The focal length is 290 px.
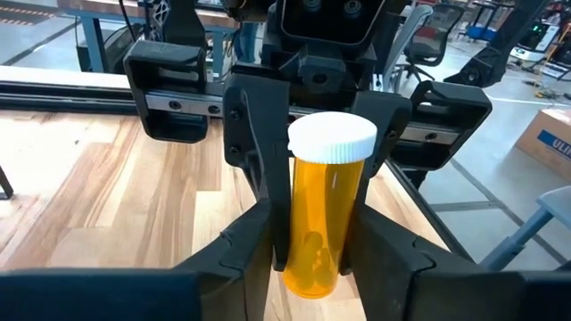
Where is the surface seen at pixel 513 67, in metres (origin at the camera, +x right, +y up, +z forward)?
(3.745, 1.587, 4.737)

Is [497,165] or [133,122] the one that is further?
[497,165]

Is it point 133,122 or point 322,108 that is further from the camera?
point 133,122

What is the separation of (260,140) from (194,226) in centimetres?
24.7

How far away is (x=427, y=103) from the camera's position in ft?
0.511

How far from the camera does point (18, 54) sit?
2591 mm

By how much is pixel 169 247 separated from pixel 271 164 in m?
0.241

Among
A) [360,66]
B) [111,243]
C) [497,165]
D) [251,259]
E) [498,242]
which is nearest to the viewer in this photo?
[251,259]

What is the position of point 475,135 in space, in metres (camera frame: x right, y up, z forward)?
(1.721, 0.248, 2.630)

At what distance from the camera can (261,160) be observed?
119 mm

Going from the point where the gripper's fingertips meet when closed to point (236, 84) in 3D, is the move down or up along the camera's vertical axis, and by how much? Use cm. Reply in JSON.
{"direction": "up", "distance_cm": 5.6}

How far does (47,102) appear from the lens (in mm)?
477

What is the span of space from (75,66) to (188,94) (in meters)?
3.165

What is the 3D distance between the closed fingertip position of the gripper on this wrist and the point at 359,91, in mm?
76

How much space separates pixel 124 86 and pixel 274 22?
0.523 meters

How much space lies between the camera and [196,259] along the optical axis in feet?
0.205

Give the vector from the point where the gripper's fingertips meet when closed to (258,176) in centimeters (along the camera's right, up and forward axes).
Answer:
(-2.4, 1.3, 2.9)

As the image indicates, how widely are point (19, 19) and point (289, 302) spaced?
4.722 m

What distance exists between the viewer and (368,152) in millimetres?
90

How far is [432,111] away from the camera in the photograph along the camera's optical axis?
158mm

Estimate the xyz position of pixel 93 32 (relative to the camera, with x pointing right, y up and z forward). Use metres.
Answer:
(-0.899, 0.605, 1.324)

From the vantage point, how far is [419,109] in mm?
156

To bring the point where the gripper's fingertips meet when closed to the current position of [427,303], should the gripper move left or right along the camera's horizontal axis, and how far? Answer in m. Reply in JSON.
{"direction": "right", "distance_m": 0.017}

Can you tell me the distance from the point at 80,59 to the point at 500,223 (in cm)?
262.9

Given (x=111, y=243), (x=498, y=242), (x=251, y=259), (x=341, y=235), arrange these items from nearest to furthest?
(x=251, y=259)
(x=341, y=235)
(x=111, y=243)
(x=498, y=242)

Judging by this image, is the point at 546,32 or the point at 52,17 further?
the point at 546,32

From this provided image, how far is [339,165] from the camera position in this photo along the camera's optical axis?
0.286 feet
